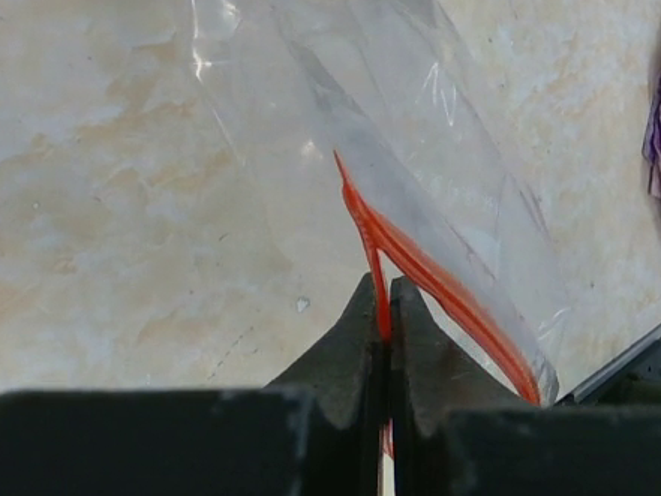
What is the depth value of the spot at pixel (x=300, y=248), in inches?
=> 13 in
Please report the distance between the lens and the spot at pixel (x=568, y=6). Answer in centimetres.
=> 46 cm
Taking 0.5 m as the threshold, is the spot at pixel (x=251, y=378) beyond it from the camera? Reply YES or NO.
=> NO
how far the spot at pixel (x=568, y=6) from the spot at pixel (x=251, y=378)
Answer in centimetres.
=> 39 cm
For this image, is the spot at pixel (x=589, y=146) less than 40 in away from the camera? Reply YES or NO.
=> YES
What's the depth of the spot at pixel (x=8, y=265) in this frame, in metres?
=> 0.24 m
